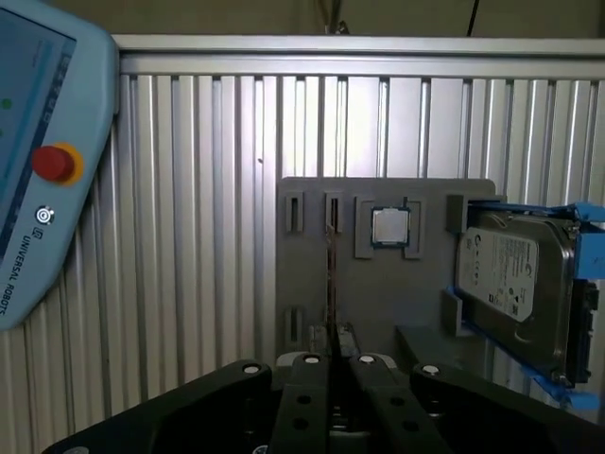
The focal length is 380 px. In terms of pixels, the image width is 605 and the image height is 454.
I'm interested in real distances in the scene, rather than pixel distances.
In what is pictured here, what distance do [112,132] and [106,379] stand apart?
0.827 ft

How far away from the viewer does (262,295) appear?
372 millimetres

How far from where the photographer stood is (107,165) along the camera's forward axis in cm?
36.0

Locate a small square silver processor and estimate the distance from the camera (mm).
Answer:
[390, 228], 345 mm

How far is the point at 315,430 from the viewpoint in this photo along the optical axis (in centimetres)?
8.0

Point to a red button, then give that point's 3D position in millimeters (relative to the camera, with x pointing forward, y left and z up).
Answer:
(37, 161), at (310, 223, 59)

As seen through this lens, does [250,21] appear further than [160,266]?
Yes

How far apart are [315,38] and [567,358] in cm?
31.9

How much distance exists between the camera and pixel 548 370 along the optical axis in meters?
0.228

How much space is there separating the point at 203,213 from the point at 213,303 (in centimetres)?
9.0

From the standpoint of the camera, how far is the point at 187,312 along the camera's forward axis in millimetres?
375

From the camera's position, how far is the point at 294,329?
355 millimetres

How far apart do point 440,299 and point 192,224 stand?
0.254 m

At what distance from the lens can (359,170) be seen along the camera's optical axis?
1.174ft

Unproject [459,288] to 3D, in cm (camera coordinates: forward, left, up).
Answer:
(34.7, -14.6, -5.4)

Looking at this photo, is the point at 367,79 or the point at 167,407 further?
the point at 367,79

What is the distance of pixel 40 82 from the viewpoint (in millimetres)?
324

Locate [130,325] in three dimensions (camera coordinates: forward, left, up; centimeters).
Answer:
(37.6, 17.5, -9.6)

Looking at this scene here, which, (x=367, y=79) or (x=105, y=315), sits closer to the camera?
(x=367, y=79)
